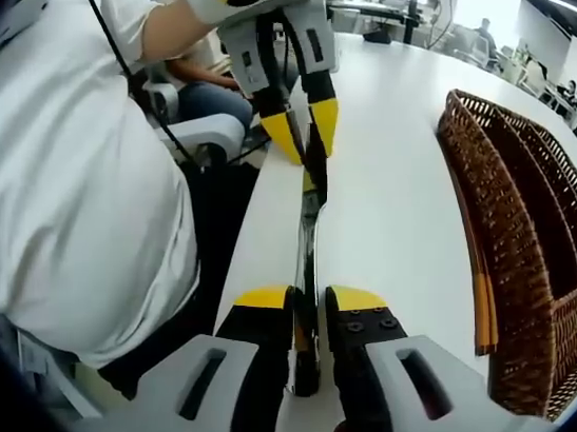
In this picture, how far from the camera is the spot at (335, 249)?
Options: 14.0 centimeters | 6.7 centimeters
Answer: 14.0 centimeters
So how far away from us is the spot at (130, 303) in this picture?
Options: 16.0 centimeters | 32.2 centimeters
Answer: 16.0 centimeters
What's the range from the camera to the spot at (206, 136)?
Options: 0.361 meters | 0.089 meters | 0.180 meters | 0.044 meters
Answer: 0.361 meters
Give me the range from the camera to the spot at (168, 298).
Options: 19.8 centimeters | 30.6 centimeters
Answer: 19.8 centimeters
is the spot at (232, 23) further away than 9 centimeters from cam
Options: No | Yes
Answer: Yes
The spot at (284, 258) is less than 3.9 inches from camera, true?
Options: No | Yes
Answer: No
